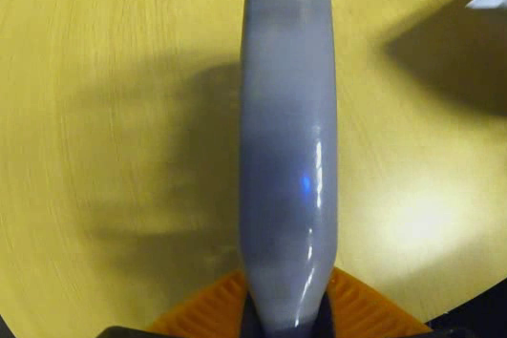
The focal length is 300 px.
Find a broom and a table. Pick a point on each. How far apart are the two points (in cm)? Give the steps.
Broom: at (287, 142), depth: about 10.7 cm
Table: at (109, 114), depth: about 20.9 cm
Gap across the image: about 14.1 cm
Depth gap = 20.9 - 10.7 = 10.2 cm
Total distance = sqrt(gap across the image^2 + depth gap^2) = sqrt(14.1^2 + 10.2^2) = 17.4 cm
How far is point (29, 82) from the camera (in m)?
0.213
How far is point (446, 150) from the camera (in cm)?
20.5
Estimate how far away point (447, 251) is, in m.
0.187
